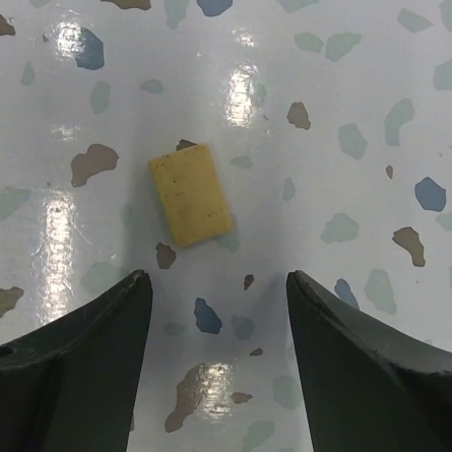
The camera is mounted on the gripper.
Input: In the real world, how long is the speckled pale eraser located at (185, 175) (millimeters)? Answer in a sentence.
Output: Physically, the speckled pale eraser located at (185, 175) is about 33 mm in length.
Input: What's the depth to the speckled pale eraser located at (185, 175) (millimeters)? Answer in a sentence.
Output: The depth of the speckled pale eraser located at (185, 175) is 141 mm.
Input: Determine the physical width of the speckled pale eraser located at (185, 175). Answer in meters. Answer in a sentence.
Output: To grasp the speckled pale eraser located at (185, 175), the gripper must open about 0.022 m.
